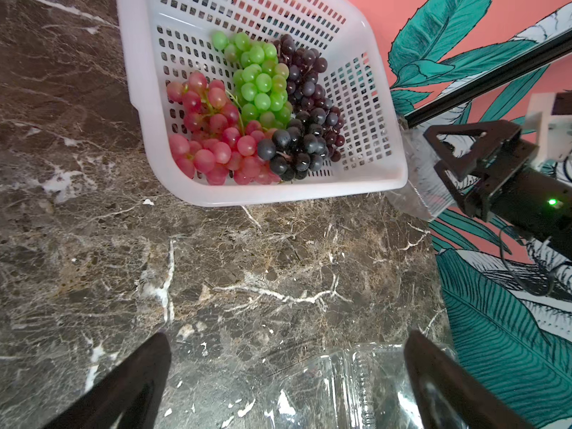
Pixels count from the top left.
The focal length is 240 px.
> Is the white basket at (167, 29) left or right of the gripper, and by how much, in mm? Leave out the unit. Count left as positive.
132
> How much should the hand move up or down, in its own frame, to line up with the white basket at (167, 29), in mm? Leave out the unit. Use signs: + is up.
135
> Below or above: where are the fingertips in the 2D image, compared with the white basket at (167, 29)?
below
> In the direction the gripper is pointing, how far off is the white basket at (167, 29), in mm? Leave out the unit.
268
